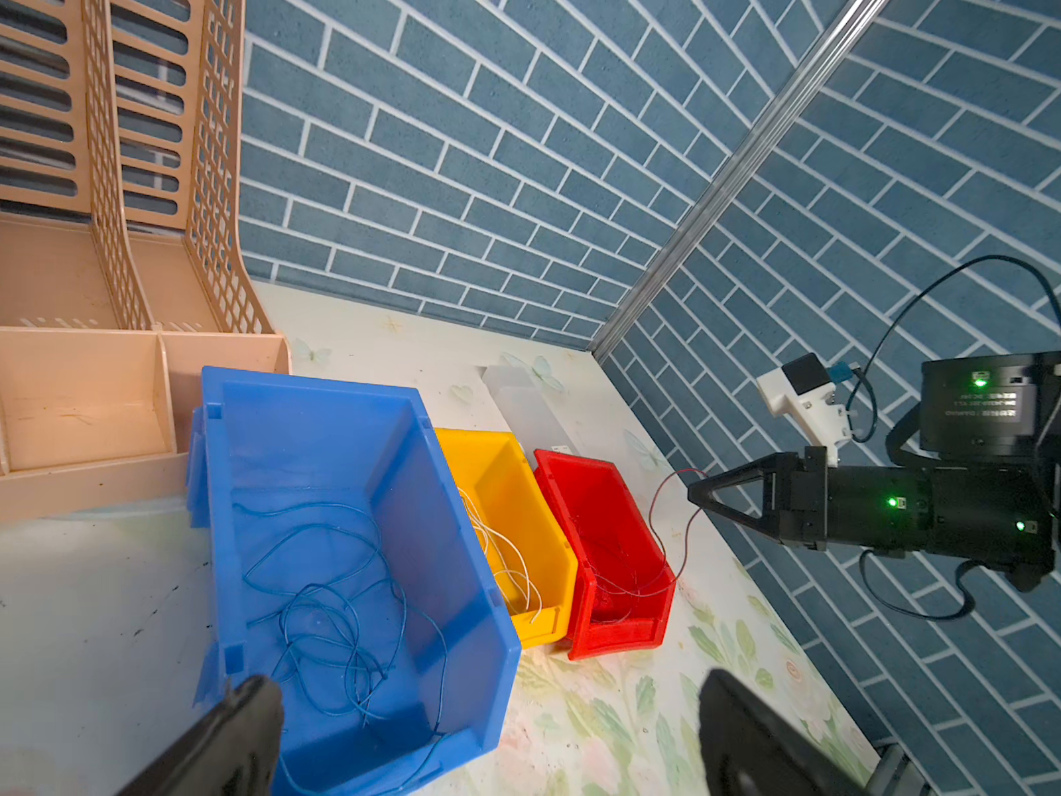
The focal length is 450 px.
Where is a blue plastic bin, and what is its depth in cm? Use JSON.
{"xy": [296, 440], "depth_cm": 33.6}
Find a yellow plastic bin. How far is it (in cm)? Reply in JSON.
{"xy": [490, 468], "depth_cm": 46.1}
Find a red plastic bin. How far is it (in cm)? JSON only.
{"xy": [591, 509], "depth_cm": 51.1}
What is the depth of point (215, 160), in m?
0.41
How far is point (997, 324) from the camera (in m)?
0.51
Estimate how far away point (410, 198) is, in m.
0.57
